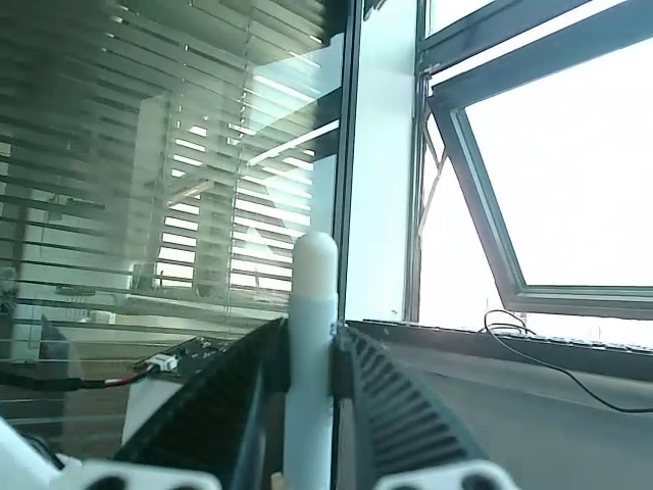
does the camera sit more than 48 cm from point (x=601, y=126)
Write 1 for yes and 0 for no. 1
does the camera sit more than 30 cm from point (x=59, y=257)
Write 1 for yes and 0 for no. 1
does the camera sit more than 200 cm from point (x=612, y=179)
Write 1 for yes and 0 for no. 0
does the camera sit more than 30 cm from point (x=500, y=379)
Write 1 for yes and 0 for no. 1
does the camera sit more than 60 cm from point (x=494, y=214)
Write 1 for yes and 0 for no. 1
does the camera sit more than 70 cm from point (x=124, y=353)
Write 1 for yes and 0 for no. 0
